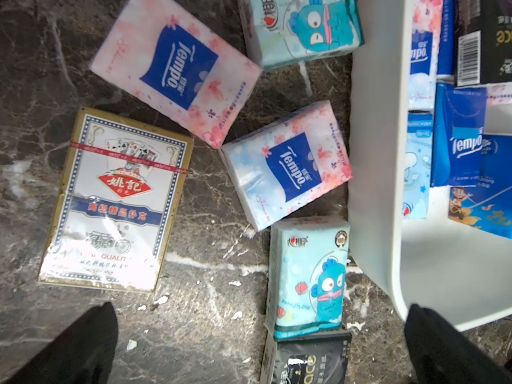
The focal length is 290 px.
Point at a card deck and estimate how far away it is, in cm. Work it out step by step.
Location: (119, 199)
Edges: (94, 287), (137, 123)
Apparent span = √((137 − 94)² + (287 − 123)²) = 170 px
True span ≈ 8.6 cm
Distance = focal length × true span / apparent span = 290 × 8.6 / 170 = 14.7 cm
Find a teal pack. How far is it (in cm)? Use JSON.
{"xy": [307, 273], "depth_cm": 18.5}
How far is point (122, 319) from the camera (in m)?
0.178
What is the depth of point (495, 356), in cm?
31.2
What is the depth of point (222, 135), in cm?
16.0
